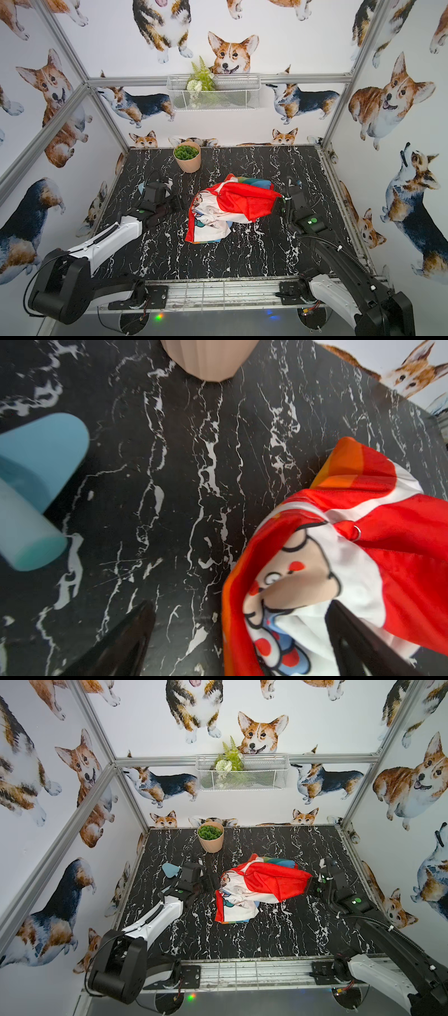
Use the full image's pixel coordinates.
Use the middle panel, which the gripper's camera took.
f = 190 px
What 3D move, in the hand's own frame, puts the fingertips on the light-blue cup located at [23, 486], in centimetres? 16.2 to the left; 3.7 up; 6.7 forward
